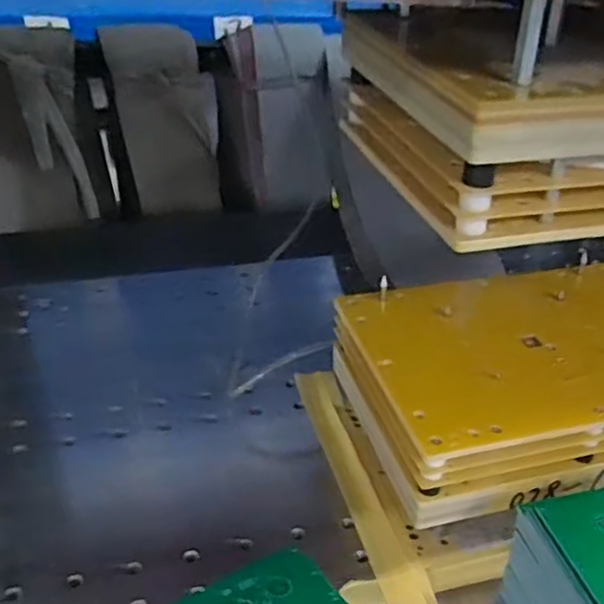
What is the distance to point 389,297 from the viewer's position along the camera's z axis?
0.44m

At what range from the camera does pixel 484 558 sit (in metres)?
0.36

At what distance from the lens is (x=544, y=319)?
0.41 meters

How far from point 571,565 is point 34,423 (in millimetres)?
350

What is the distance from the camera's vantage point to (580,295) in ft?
1.42

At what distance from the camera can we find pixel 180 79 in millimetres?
827

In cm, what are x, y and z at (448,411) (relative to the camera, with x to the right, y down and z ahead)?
(7.3, 5.5, 34.2)

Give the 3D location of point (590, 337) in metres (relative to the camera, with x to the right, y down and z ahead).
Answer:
(0.164, 0.021, 0.393)

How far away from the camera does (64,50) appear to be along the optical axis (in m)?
0.81

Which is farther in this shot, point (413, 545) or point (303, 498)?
point (303, 498)

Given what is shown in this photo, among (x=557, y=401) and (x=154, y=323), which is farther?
(x=154, y=323)

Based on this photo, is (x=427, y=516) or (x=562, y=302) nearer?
(x=427, y=516)

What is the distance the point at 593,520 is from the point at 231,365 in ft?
0.96

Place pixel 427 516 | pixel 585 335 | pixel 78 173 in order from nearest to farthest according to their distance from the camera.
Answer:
pixel 427 516
pixel 585 335
pixel 78 173

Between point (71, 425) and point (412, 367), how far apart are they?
23.2 centimetres

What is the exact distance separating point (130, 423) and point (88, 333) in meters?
0.13

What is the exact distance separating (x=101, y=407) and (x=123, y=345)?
0.254 feet

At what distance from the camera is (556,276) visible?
1.534 ft

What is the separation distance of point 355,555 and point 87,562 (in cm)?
14.4

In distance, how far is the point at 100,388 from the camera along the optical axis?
1.646ft

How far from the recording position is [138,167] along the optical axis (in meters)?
0.84

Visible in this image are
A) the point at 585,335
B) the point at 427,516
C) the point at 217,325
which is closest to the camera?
the point at 427,516

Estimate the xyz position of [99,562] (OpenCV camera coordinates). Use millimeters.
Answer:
(-109, 141, 371)
